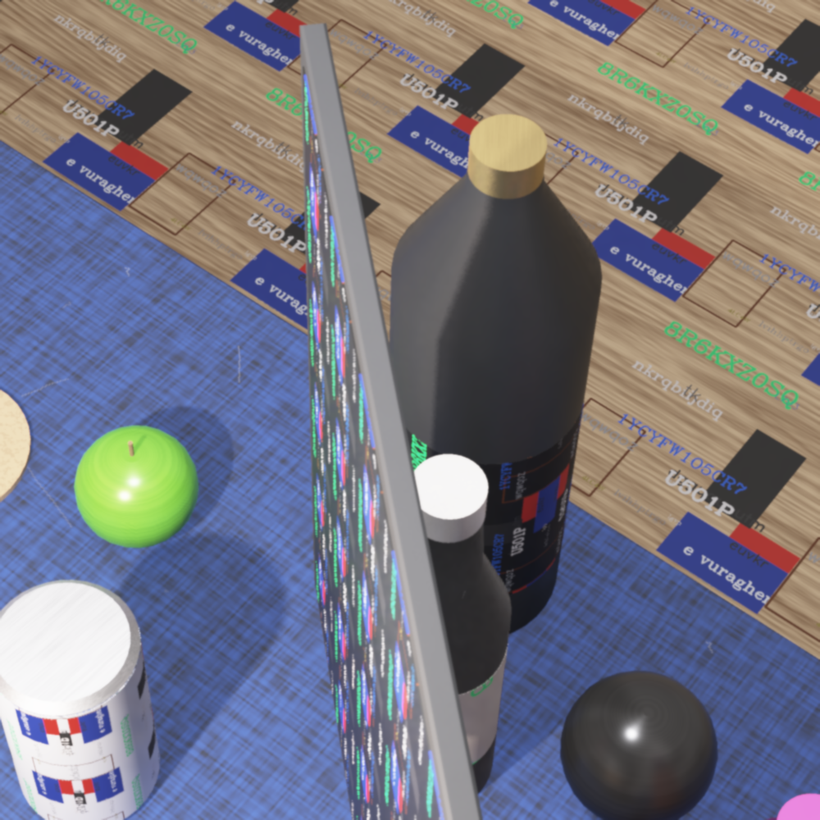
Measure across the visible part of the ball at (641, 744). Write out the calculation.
Real size ≈ 7.1 cm
Opposite edges: (560, 744), (717, 744)
Size in pixels = 717 − 560 = 157 px
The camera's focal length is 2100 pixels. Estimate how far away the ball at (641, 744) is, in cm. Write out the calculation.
Distance = focal length × real size / size in pixels = 2100 × 7.1 / 157 = 95.0 cm
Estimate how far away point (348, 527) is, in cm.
66.1
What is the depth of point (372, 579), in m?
0.594
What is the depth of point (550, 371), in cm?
86.7
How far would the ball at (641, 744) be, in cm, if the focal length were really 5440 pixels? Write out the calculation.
Distance = focal length × real size / size in pixels = 5440 × 7.1 / 157 = 246.0 cm
